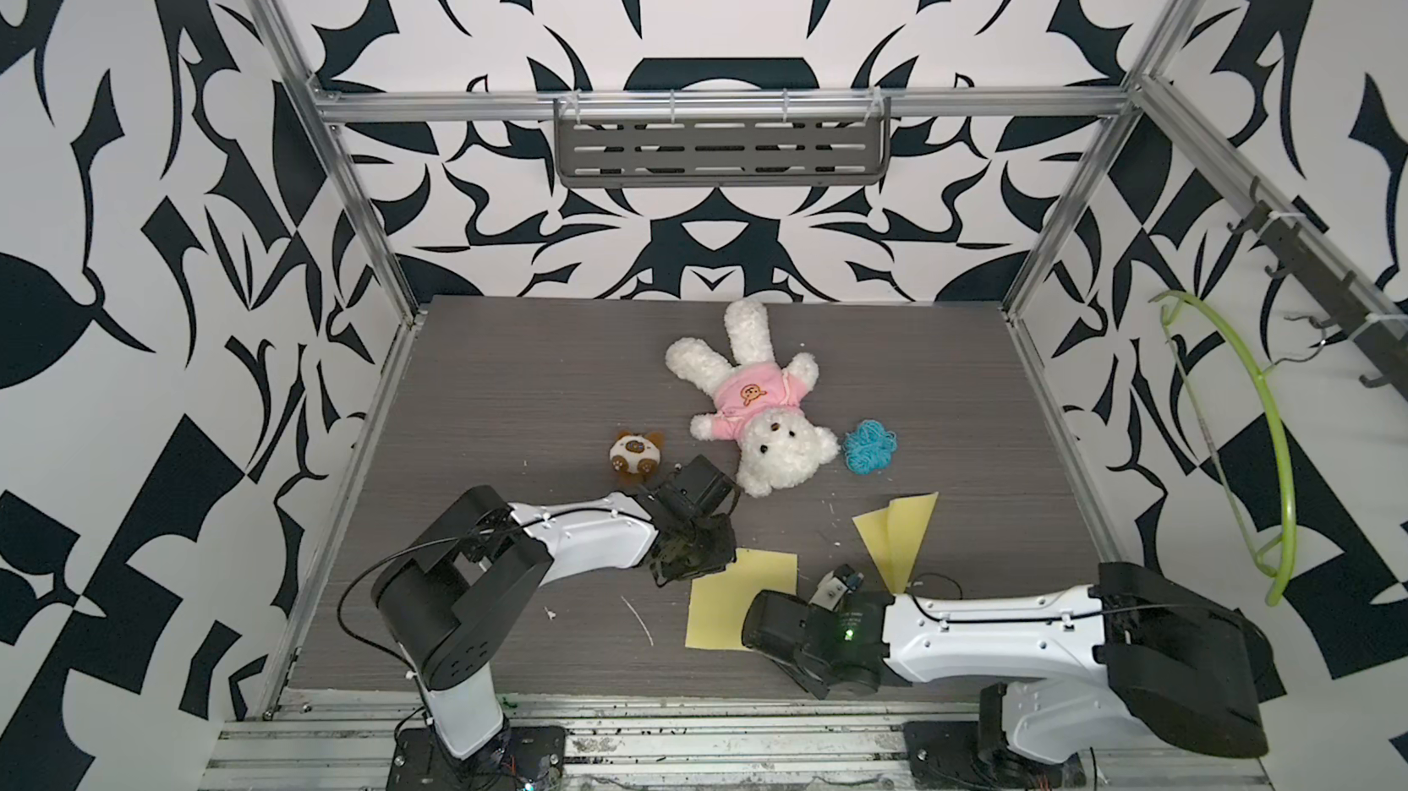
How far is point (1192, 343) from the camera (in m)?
0.85
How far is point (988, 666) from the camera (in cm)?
51.5
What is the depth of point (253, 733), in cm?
77.7
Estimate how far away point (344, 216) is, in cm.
106.0
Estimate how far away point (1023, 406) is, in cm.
112.2
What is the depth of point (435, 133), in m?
0.99
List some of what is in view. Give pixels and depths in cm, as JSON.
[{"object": "teal yarn bundle", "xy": [869, 450], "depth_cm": 100.0}, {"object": "grey perforated metal shelf", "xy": [665, 139], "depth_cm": 94.7}, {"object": "green clothes hanger", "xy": [1258, 559], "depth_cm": 68.9}]
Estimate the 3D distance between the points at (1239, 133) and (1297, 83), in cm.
7.5
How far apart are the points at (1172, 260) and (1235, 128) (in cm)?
17.8
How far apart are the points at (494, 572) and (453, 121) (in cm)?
73.8
